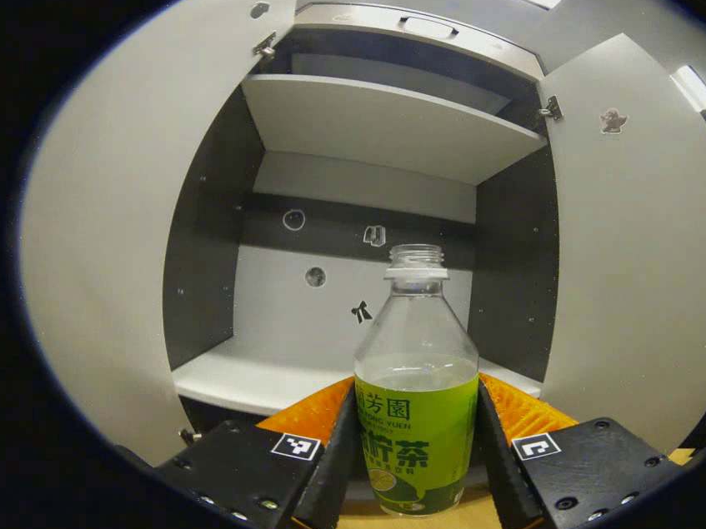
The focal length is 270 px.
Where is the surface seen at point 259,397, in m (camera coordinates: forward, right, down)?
(0.251, -0.114, 0.164)

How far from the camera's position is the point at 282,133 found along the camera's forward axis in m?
0.422

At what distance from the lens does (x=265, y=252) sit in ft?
1.584

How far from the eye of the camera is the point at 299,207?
48.6cm

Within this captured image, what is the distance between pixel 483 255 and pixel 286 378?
0.425 metres

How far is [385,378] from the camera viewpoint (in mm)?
100

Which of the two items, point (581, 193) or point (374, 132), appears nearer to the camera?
point (581, 193)

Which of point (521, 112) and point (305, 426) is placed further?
point (521, 112)

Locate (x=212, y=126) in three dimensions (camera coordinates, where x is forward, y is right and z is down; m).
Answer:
(0.242, -0.178, -0.175)

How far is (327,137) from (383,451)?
19.05 inches

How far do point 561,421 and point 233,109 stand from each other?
1.478 ft

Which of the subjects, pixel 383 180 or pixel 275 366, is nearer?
pixel 275 366

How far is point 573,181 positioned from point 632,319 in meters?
0.216

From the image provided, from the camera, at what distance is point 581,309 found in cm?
21.8

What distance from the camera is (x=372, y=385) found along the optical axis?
102mm

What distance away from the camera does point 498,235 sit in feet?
1.386

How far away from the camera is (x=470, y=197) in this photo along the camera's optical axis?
511mm
